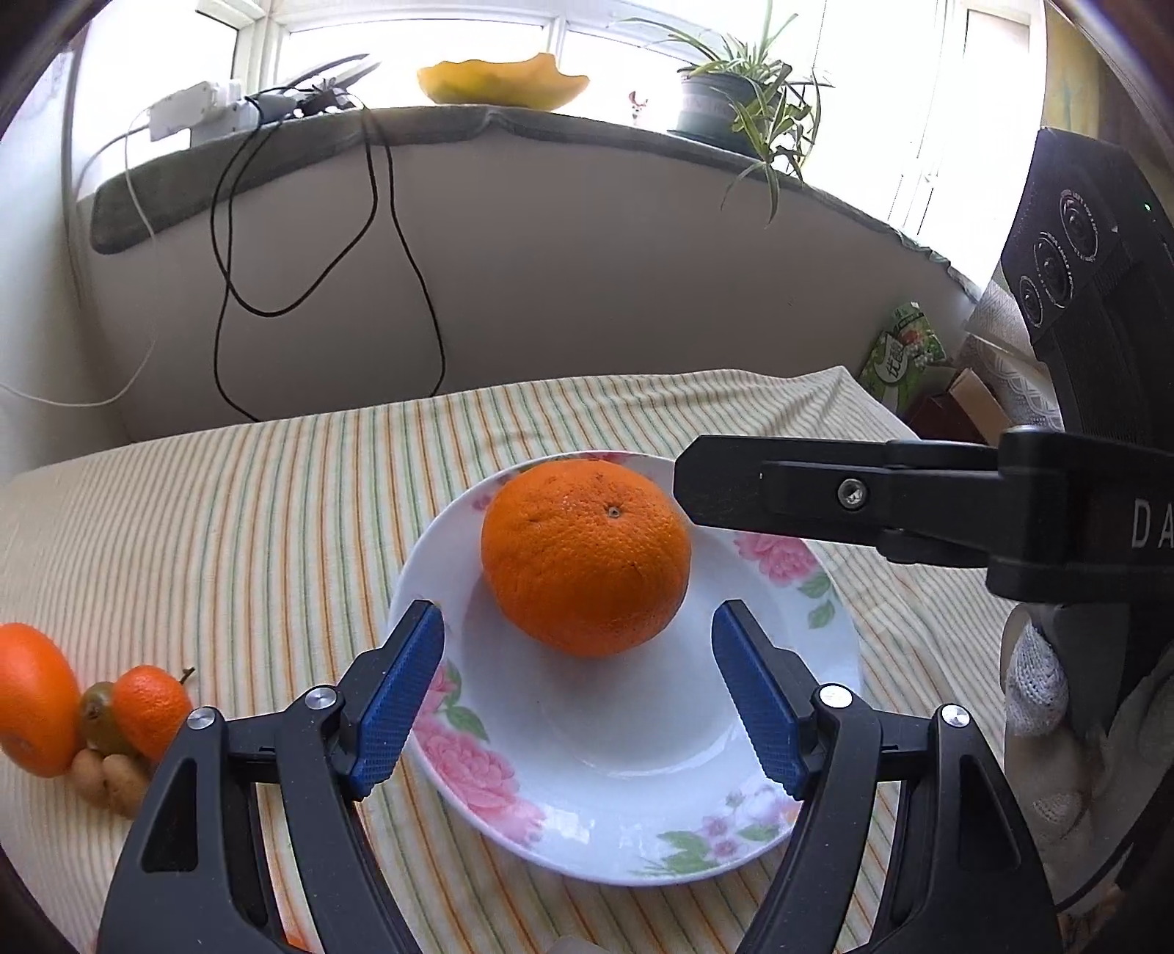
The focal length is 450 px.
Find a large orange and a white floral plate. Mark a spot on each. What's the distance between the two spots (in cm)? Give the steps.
Large orange: pixel (585, 548), depth ≈ 13.1 cm
White floral plate: pixel (617, 770), depth ≈ 13.2 cm
Difference across the image ≈ 8.0 cm
Depth difference = 13.2 − 13.1 = 0.1 cm
Straight-line distance = √(difference across the image² + depth difference²) = √(8.0² + 0.1²) = 8.0 cm
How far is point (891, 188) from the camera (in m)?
1.211
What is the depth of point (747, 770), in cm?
12.5
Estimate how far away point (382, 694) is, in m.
0.076
